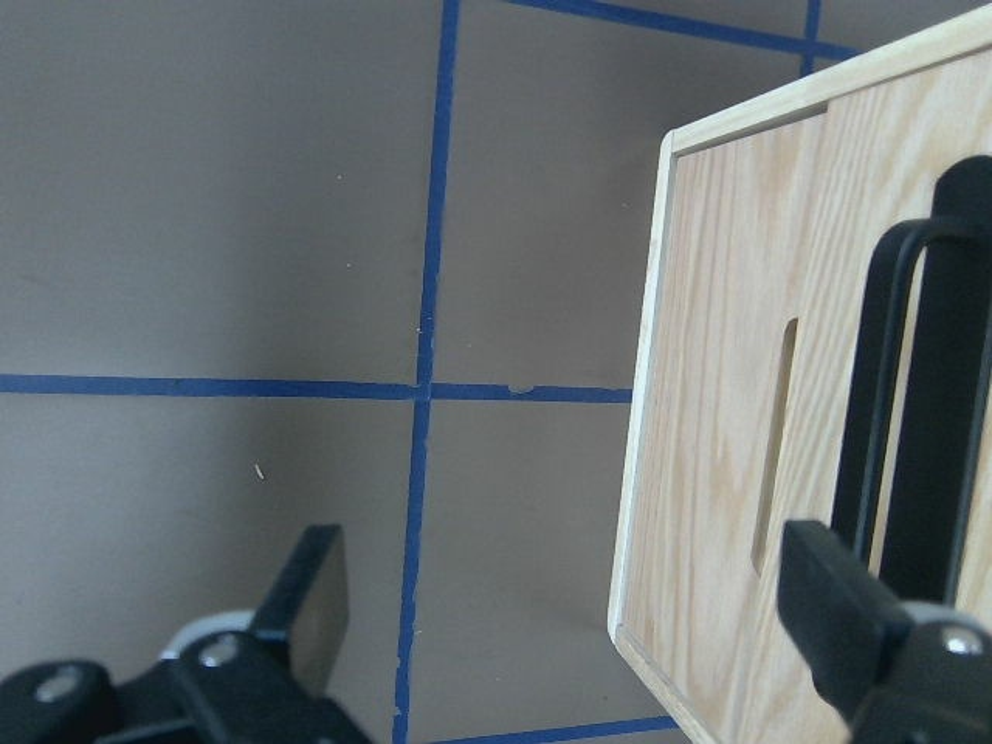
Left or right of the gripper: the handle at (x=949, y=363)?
It's right for the handle at (x=949, y=363).
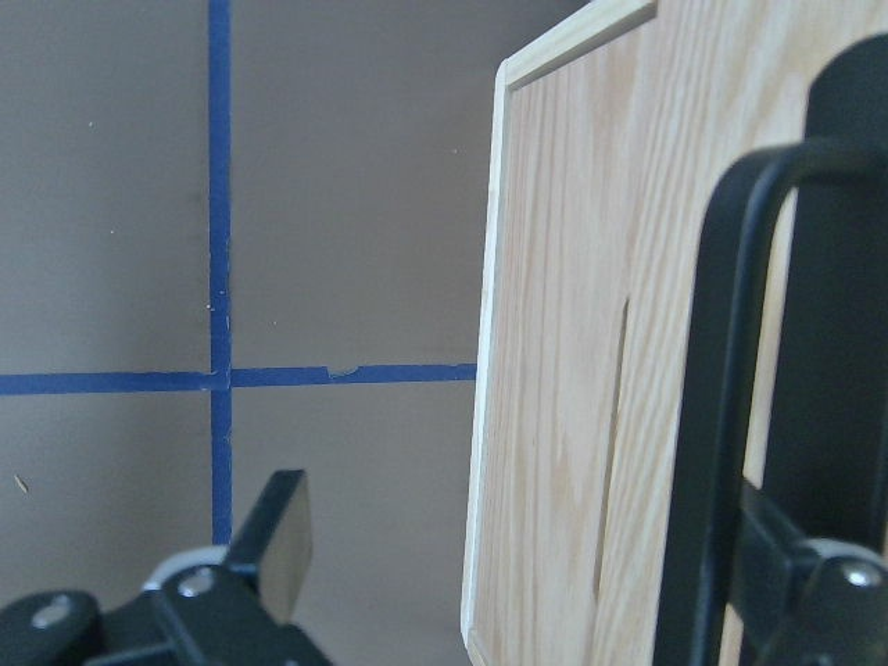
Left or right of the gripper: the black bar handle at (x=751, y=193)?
It's right for the black bar handle at (x=751, y=193).
